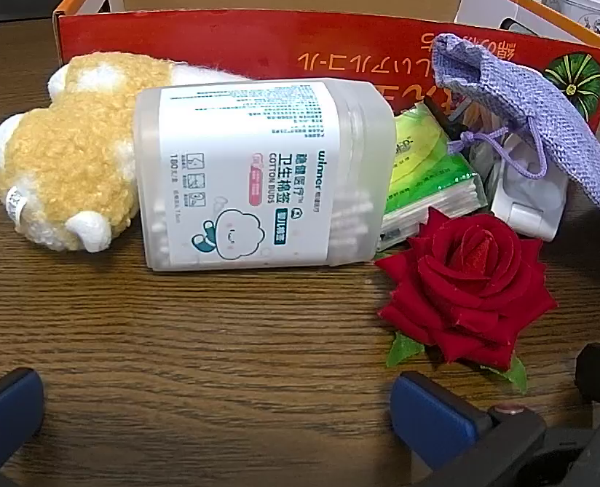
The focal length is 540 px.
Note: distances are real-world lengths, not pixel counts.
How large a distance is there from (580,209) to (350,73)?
14.3cm

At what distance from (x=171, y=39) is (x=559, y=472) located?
23.5cm

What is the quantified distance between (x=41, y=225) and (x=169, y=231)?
0.147 feet

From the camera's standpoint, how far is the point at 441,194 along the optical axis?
206mm

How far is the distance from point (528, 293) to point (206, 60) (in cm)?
18.0

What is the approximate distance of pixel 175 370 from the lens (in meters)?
0.163

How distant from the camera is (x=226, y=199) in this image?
0.172 m

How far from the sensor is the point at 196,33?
0.794ft

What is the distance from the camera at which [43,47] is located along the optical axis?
0.395 metres

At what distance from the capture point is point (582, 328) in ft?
0.641

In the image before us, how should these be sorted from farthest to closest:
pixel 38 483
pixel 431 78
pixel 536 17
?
pixel 536 17 → pixel 431 78 → pixel 38 483

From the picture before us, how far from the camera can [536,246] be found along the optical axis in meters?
0.181

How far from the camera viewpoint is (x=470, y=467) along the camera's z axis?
0.078 metres

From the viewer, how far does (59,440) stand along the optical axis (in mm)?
136

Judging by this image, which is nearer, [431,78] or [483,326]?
[483,326]

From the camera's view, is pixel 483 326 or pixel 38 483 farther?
pixel 483 326

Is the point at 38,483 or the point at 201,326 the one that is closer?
the point at 38,483

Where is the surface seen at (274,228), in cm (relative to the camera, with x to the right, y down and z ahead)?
(-0.9, -0.5, 18.3)

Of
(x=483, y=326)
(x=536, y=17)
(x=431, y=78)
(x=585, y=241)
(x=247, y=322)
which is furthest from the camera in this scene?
(x=536, y=17)

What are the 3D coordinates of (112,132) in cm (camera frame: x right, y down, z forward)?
(-6.5, -3.9, 17.9)

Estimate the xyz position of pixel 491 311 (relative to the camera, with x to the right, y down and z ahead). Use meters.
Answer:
(0.060, 0.021, 0.164)

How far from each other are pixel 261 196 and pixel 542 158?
101 millimetres

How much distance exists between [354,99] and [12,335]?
0.456 ft
